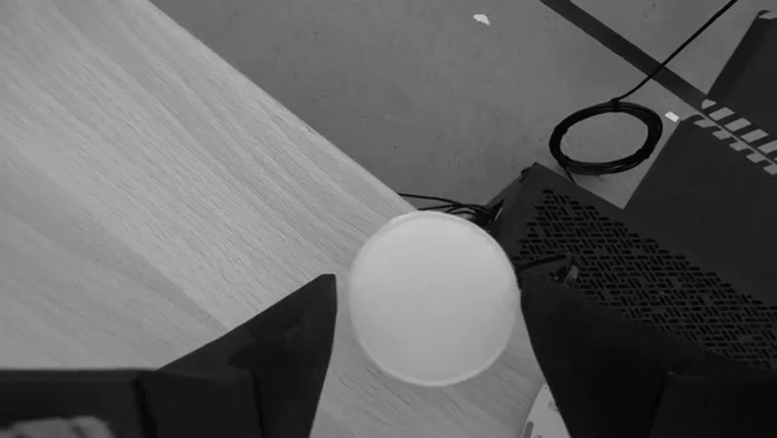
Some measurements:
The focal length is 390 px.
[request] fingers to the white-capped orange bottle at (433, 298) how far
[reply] 0.9 cm
